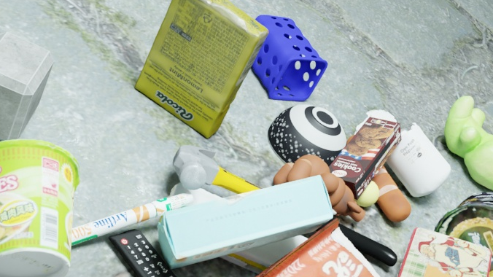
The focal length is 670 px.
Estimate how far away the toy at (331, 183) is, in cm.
89.7
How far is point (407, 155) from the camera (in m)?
1.029
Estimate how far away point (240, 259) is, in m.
0.755
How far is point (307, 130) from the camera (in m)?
0.945
